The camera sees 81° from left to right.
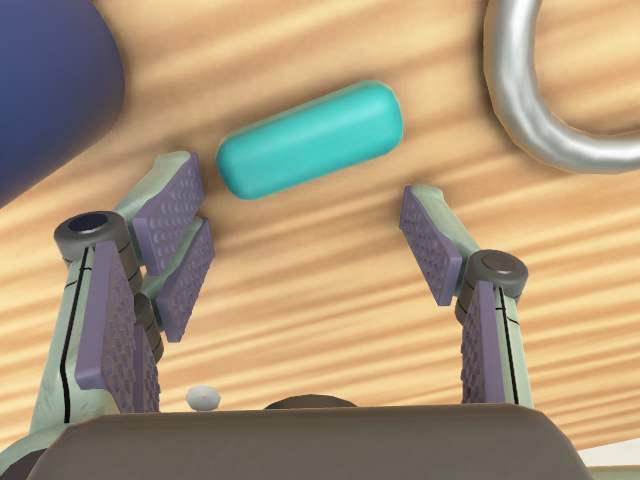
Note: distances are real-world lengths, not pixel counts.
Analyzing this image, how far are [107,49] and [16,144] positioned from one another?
4.7 centimetres

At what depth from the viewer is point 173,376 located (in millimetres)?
196

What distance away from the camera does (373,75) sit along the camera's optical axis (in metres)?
0.121

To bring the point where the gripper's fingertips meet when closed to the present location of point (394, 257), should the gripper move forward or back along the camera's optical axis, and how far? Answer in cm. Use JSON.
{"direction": "forward", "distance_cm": 2.7}

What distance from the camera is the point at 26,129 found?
0.074 m

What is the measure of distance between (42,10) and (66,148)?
30mm

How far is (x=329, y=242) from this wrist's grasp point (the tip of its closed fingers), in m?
0.024

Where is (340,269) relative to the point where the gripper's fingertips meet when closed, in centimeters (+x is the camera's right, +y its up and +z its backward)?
(1.4, -1.8, -3.0)

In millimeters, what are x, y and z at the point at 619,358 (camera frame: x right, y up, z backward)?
(162, -64, -202)

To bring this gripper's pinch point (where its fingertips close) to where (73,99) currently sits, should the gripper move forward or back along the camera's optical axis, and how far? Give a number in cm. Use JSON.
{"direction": "back", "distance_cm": 4.4}

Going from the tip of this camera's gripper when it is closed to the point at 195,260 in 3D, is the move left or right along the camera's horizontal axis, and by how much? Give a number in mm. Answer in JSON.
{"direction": "left", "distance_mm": 37}

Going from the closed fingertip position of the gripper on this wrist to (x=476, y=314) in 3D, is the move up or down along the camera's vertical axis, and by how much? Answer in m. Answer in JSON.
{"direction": "down", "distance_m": 0.022}

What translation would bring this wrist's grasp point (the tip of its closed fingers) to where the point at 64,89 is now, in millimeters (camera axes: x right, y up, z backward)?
(-53, 29, 48)

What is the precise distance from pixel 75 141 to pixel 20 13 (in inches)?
1.14

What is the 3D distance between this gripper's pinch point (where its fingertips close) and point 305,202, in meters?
0.015

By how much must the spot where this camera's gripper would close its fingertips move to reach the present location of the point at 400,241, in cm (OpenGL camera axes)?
(3.9, -0.6, -2.3)

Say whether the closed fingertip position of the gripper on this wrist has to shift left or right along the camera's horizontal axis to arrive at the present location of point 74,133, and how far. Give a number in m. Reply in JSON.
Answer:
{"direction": "left", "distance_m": 0.056}

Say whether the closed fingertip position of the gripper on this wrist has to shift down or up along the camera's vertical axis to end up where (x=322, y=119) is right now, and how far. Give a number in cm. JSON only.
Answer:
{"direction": "up", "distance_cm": 3.0}

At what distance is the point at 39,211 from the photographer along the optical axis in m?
0.142

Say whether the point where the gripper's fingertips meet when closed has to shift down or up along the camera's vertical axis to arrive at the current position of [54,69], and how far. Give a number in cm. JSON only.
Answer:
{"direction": "up", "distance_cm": 3.2}
